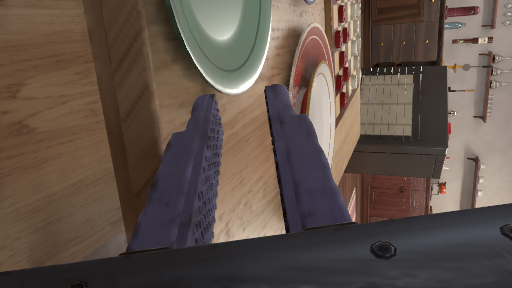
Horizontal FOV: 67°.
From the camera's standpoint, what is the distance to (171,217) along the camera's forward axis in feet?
0.352

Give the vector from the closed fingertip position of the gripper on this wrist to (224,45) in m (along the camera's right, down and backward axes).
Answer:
(-0.017, -0.055, -0.078)

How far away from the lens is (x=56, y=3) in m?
0.497

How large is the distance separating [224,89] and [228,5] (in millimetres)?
73

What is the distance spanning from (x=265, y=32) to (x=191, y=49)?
13.0 centimetres

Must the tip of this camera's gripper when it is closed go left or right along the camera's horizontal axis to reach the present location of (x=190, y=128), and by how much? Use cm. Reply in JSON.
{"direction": "left", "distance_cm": 2.1}

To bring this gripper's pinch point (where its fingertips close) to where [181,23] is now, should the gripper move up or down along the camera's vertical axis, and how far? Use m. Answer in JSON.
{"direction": "up", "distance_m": 0.048}

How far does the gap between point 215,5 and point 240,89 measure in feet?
0.202

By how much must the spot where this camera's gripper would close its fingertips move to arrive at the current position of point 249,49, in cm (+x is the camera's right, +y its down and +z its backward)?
(0.1, -5.9, -10.8)

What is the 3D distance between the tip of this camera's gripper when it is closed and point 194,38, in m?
0.060

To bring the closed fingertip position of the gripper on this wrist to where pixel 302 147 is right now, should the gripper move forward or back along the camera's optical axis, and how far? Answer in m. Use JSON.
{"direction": "back", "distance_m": 0.073}

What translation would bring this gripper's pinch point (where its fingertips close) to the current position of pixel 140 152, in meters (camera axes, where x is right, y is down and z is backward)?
(-0.065, 0.023, -0.032)

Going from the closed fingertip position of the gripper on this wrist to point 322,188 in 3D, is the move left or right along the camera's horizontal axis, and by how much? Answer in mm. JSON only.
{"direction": "right", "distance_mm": 26}

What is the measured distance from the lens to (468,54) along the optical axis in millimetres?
4716

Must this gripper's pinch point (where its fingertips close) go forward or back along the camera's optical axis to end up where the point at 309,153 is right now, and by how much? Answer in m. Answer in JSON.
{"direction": "back", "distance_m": 0.078}

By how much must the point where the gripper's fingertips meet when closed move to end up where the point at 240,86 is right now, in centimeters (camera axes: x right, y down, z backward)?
(-0.5, -2.5, -8.1)

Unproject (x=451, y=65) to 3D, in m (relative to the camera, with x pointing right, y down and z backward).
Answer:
(2.441, -0.980, -4.816)

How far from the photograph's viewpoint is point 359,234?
0.249 ft

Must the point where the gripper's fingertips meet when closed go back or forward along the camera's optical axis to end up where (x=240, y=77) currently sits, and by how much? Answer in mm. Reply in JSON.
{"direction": "forward", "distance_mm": 86}

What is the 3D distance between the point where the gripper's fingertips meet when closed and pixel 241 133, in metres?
0.135
